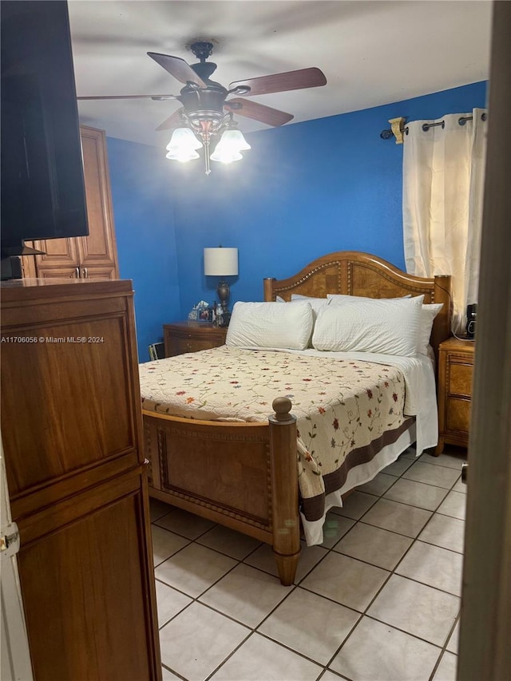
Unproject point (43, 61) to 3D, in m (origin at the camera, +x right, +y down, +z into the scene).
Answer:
(-0.45, -0.59, 0.97)

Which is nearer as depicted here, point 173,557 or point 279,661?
point 279,661

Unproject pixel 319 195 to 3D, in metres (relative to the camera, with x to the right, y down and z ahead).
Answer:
(0.54, -1.22, 3.86)

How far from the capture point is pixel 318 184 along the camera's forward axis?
3.85m

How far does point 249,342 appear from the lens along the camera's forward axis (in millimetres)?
3617

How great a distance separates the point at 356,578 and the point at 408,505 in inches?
27.5

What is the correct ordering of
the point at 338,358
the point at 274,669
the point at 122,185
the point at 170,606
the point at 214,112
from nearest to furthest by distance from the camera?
the point at 274,669 → the point at 170,606 → the point at 214,112 → the point at 338,358 → the point at 122,185

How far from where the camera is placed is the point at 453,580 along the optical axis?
75.8 inches

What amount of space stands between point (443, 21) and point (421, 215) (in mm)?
1306

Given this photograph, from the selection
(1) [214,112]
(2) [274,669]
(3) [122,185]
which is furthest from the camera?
(3) [122,185]

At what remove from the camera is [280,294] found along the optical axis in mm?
4078

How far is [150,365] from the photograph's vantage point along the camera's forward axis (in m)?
3.11

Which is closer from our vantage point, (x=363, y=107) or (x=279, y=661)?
(x=279, y=661)

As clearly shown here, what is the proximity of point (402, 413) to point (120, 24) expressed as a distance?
8.19ft

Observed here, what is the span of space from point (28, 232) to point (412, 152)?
298cm

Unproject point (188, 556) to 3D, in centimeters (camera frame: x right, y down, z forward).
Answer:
(-32, 102, 215)

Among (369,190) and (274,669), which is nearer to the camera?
(274,669)

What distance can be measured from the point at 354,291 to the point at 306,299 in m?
0.39

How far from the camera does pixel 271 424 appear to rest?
5.92ft

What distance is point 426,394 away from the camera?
3.01 meters

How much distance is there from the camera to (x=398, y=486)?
8.96 ft

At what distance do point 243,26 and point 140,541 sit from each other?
7.30 feet

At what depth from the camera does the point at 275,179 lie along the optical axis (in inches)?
161
